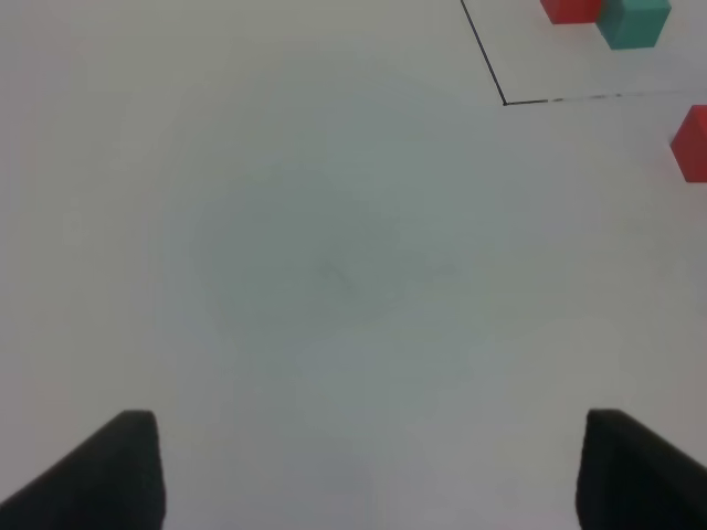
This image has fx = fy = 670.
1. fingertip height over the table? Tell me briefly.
I'd estimate 8.6 inches.
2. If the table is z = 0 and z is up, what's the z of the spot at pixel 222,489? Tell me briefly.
Its height is 0.0 inches.
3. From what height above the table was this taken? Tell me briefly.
It's 13.1 inches up.
